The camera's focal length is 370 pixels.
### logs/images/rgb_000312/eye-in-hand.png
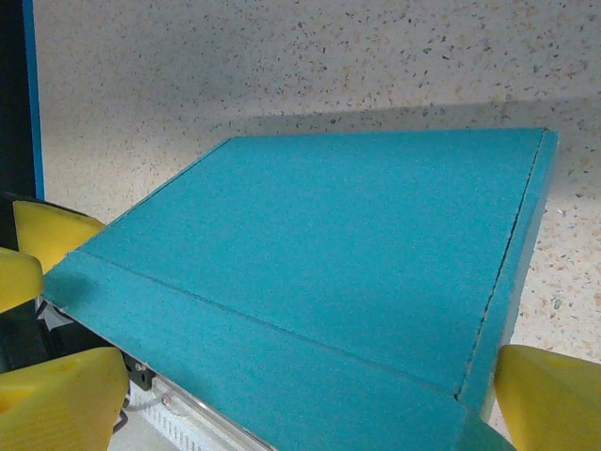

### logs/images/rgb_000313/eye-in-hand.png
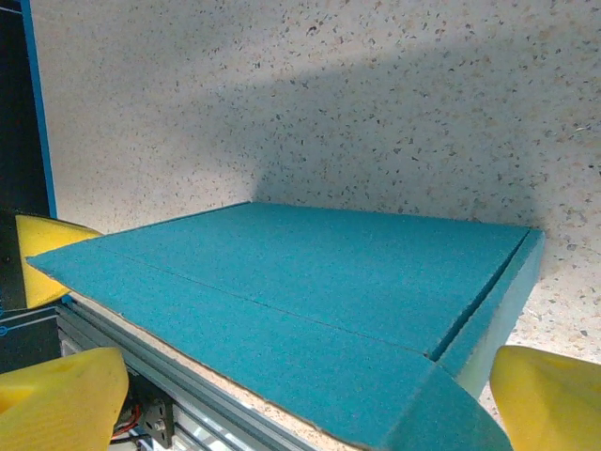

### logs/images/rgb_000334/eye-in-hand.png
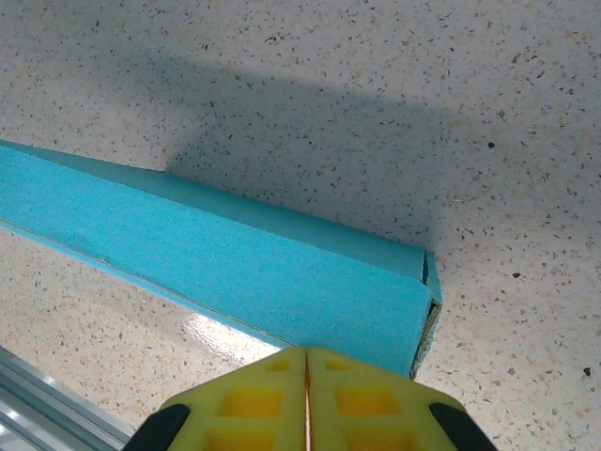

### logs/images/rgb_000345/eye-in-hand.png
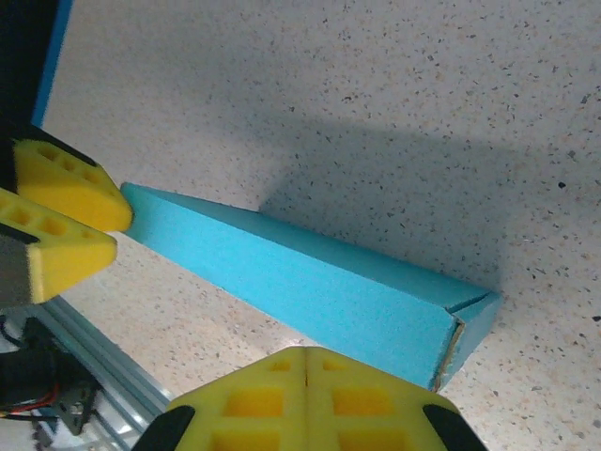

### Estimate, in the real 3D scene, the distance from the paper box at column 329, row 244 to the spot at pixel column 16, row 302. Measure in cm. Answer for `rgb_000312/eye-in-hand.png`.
Straight-line distance, the paper box at column 329, row 244 to the spot at pixel column 16, row 302: 11.7 cm.

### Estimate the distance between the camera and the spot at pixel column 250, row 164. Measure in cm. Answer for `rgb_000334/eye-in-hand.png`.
The spot at pixel column 250, row 164 appears at a camera distance of 25.6 cm.

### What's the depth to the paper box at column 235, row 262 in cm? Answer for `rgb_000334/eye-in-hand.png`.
Measured from the camera, the paper box at column 235, row 262 is 11.2 cm away.

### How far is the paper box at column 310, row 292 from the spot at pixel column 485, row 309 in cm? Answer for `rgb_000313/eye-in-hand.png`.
The straight-line distance between the paper box at column 310, row 292 and the spot at pixel column 485, row 309 is 5.0 cm.

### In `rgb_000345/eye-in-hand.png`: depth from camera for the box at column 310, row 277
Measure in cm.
From the lens, the box at column 310, row 277 is about 14.3 cm away.

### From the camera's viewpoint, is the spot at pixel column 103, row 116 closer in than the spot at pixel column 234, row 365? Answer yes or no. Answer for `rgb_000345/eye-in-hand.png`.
no

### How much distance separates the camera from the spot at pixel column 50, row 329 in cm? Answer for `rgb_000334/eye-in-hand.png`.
The range from the camera to the spot at pixel column 50, row 329 is 31.2 cm.

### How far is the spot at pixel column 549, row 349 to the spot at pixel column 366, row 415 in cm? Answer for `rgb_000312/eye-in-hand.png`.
The vector from the spot at pixel column 549, row 349 to the spot at pixel column 366, row 415 has a length of 15.4 cm.

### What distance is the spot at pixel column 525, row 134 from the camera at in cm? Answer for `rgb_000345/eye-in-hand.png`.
In camera coordinates, the spot at pixel column 525, row 134 has a depth of 22.0 cm.

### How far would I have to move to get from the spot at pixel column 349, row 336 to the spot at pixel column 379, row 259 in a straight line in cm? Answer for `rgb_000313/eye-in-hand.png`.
The direct distance between the spot at pixel column 349, row 336 and the spot at pixel column 379, row 259 works out to 5.6 cm.

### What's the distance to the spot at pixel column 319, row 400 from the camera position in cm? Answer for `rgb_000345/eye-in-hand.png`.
The distance from the camera to the spot at pixel column 319, row 400 is 6.4 cm.

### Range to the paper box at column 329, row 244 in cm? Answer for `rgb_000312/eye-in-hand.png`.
The paper box at column 329, row 244 sits 13.0 cm from the camera.

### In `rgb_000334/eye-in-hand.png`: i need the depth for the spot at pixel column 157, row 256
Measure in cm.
Measured from the camera, the spot at pixel column 157, row 256 is 12.1 cm away.

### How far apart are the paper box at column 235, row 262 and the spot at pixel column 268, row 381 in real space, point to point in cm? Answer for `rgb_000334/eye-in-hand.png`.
The distance from the paper box at column 235, row 262 to the spot at pixel column 268, row 381 is 4.6 cm.

